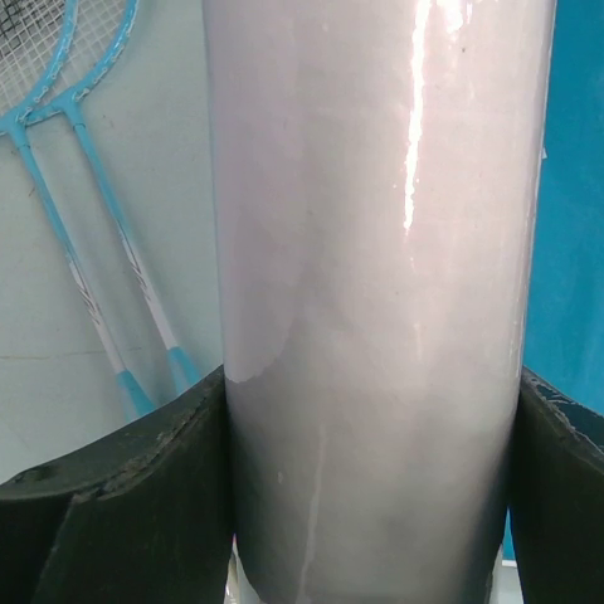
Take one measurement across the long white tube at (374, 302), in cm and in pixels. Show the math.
Real size ≈ 5.6 cm
Endpoints: (222, 302), (525, 302)
Size in pixels = 525 - 222 = 303 px
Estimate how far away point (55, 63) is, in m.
0.39
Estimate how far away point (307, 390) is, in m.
0.09
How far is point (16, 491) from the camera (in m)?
0.06
